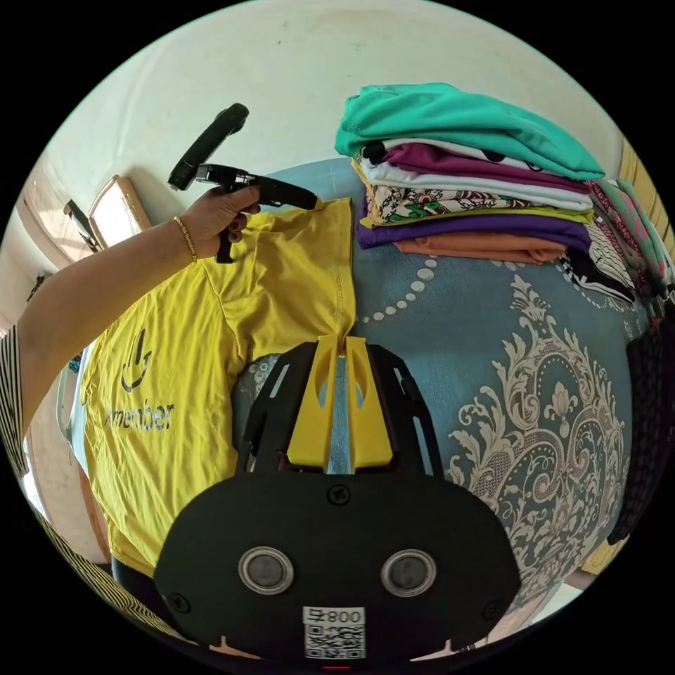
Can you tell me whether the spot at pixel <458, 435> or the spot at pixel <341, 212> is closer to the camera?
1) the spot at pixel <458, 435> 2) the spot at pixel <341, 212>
1)
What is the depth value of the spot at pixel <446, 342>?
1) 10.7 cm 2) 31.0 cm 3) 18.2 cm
3)
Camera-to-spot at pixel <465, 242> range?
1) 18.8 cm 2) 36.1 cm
1)
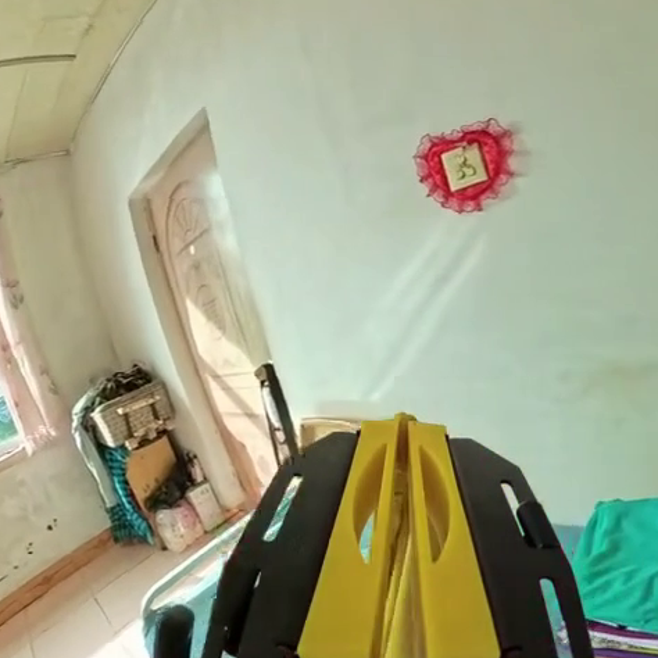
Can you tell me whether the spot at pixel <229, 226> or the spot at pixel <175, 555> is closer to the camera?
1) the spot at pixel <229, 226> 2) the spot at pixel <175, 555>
1)
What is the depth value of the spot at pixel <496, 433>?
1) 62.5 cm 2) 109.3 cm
2)
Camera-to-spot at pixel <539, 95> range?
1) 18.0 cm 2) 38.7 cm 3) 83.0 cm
3)
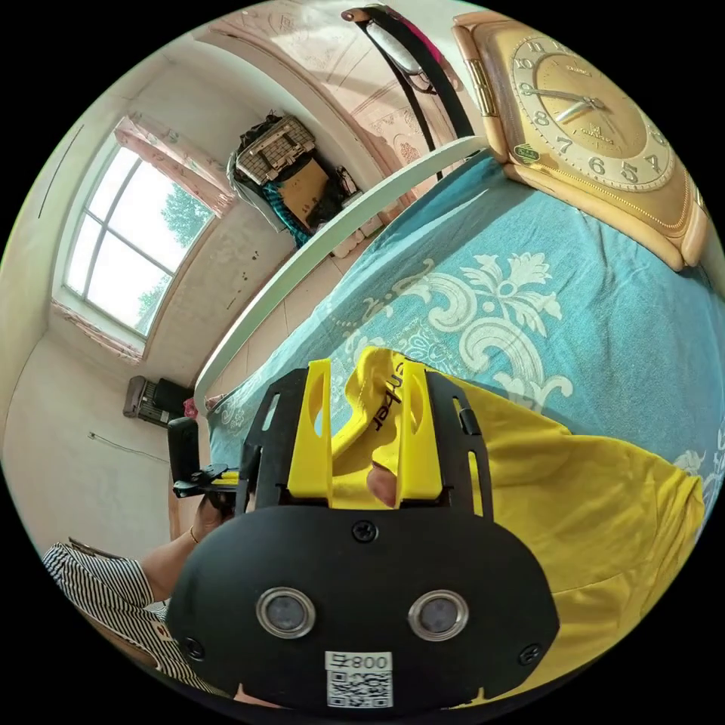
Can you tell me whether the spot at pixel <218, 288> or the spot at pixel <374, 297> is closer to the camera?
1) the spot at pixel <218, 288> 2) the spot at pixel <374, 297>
2)
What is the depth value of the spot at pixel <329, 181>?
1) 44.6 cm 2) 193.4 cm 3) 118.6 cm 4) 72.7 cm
3)
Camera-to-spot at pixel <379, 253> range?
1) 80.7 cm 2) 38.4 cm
2)
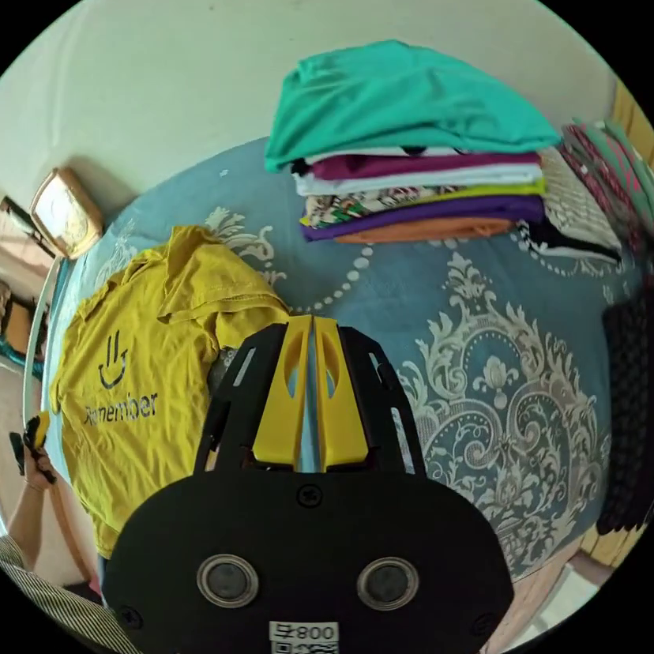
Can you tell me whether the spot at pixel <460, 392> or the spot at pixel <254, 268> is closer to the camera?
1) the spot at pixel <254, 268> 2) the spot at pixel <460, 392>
2)
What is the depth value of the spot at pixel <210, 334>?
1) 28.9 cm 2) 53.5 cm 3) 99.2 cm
1)
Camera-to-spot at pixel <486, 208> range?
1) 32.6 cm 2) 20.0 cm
2)
